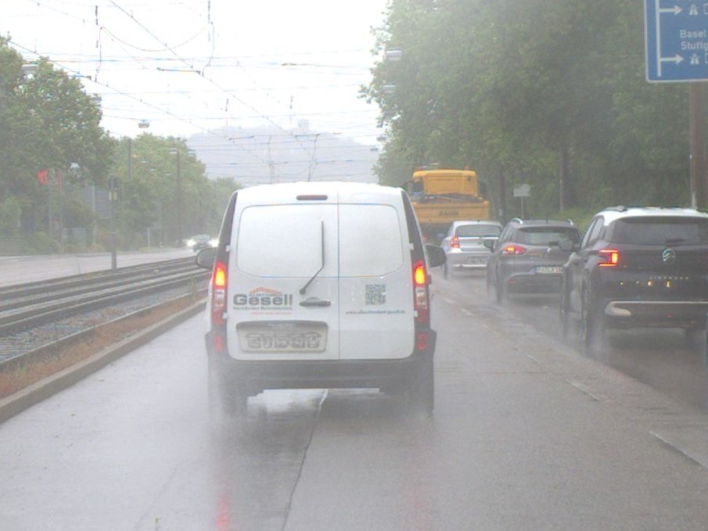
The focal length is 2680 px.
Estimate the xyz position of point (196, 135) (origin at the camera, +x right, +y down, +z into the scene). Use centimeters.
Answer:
(-115, -94, 1956)

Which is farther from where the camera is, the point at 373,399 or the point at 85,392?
the point at 85,392

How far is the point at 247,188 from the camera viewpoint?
19463 mm

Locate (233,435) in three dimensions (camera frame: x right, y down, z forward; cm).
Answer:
(-85, 119, 1887)

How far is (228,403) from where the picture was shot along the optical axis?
1934 cm

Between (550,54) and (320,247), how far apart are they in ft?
181

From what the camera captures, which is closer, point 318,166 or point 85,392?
point 318,166

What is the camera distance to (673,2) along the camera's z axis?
63.2 meters

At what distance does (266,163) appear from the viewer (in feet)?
63.5

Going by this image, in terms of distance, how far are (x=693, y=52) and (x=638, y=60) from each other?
130 centimetres

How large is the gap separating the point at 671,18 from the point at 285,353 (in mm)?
45026

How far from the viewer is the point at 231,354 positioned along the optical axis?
19180mm

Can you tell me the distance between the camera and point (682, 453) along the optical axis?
17719 millimetres

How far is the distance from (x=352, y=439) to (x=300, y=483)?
489mm

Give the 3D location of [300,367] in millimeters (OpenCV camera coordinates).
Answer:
(-391, 730, 19415)

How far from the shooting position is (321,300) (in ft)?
63.6

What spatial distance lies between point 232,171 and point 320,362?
1.52m

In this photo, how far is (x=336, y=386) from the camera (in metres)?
19.3

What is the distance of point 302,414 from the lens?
19.4m

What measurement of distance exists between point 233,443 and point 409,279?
1.94 meters

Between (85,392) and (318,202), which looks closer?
(318,202)
